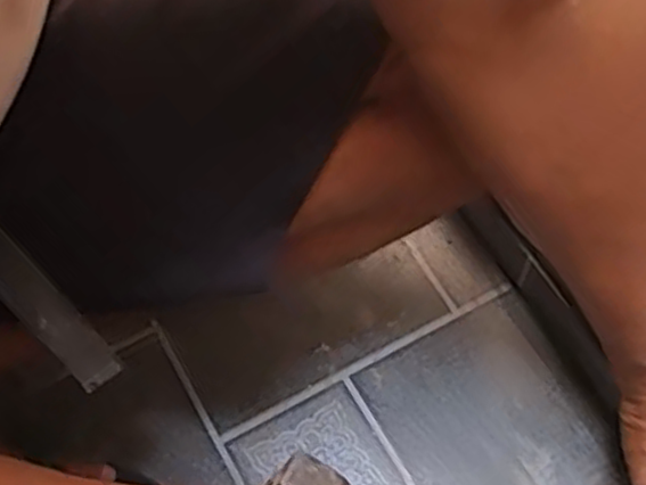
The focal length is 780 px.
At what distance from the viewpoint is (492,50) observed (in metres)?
0.294

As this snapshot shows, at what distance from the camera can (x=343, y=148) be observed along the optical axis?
38.2 cm

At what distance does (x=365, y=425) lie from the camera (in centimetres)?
53.8

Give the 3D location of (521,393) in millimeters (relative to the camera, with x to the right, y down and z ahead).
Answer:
(144, 109, 549)

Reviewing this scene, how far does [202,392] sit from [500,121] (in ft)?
1.063

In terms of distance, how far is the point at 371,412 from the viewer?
54.1 cm

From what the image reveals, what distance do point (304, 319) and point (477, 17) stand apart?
1.093 ft

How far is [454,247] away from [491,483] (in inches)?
7.29

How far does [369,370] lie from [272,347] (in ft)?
0.242

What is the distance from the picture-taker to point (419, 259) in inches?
23.79

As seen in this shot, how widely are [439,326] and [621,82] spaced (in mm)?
314

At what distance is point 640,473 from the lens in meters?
0.433

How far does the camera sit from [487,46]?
0.294 m

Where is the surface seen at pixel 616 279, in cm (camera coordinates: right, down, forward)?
(13.6, 1.8, 35.7)

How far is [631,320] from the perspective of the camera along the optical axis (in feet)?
1.231

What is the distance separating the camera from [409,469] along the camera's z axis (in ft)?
1.705

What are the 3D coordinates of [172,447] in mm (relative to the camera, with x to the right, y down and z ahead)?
(-104, 142, 527)
